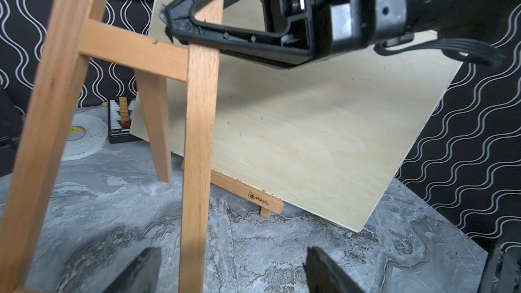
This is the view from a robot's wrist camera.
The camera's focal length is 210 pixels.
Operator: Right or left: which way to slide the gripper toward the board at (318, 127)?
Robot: For the board, it's right.
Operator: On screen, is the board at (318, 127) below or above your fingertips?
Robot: In the camera image, the board at (318, 127) is above the fingertips.
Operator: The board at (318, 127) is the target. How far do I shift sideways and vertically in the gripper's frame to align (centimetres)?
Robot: The sideways and vertical offset from the gripper's axis to the board at (318, 127) is 13.1 centimeters right and 3.8 centimeters down.
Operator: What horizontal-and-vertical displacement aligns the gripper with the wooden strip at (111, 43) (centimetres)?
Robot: 7.7 centimeters left and 8.2 centimeters up to line up with the wooden strip at (111, 43).
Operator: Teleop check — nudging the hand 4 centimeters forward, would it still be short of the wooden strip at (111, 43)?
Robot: Yes
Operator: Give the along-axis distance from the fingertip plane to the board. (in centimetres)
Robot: Around 24.0 centimeters forward.
